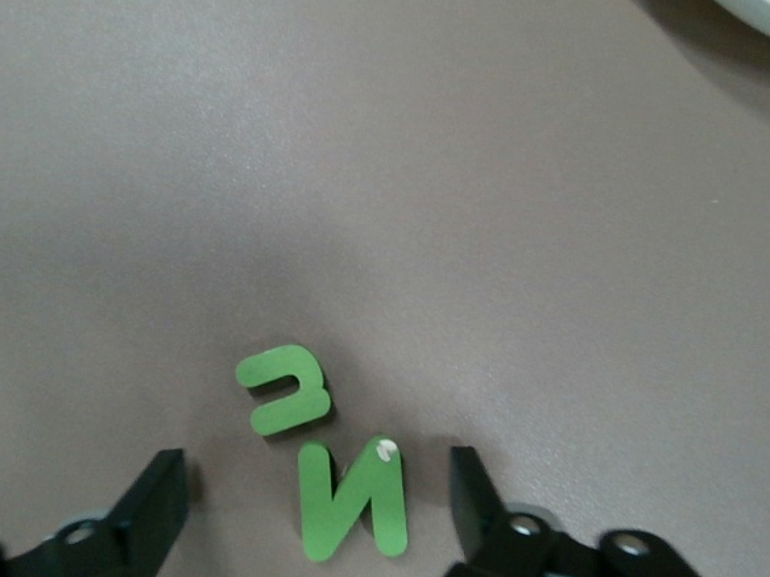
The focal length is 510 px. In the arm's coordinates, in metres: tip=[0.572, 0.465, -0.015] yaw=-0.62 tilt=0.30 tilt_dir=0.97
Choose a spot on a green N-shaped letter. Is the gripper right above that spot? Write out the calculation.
Green N-shaped letter: pixel (372, 482)
Spot straight below the gripper: (317, 463)
Error right in the picture: about 0.017 m
Error up in the picture: about -0.003 m
Picture right, in the arm's axes = (cos(yaw), sin(yaw)) = (cos(-0.62), sin(-0.62)) = (0.814, -0.581)
Picture up, in the arm's axes = (-sin(yaw), cos(yaw)) = (0.581, 0.814)
Move = error right * picture right + error up * picture up = 0.017 * (0.814, -0.581) + (-0.003) * (0.581, 0.814) = (0.012, -0.012) m
Target = tip + move = (0.572, 0.465) + (0.012, -0.012) = (0.584, 0.453) m
Length of the move = sqrt(0.012^2 + (-0.012)^2) = 0.017 m
Lined up (within 0.02 m)? 0.017 < 0.02, so yes
